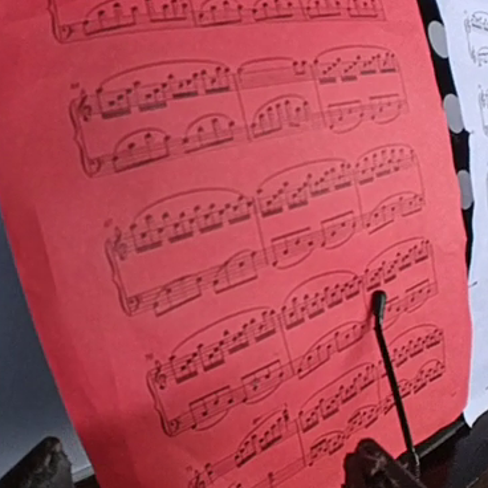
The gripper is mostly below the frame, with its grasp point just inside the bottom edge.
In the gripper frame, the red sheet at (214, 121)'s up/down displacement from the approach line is 0.060 meters up.
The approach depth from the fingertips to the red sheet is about 0.089 meters.
